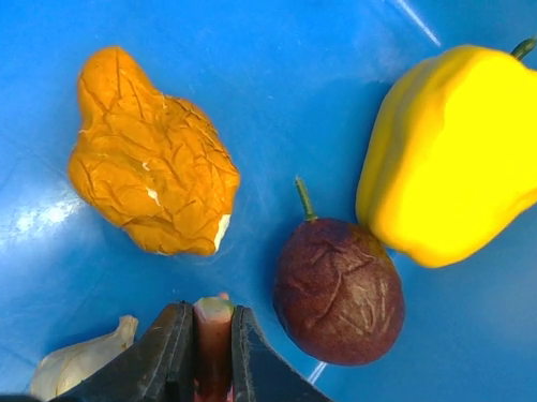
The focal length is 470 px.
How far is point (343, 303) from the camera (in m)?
0.182
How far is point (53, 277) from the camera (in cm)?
20.1
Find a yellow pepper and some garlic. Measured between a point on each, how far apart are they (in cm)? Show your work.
Yellow pepper: at (479, 123), depth ≈ 17.3 cm
Garlic: at (73, 363), depth ≈ 18.2 cm
Gap in the image plane ≈ 18.0 cm
Depth gap = 18.2 - 17.3 = 0.9 cm
Total distance = √(gap in the image plane² + depth gap²) = √(18.0² + 0.9²) = 18.0 cm
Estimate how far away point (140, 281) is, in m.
0.210
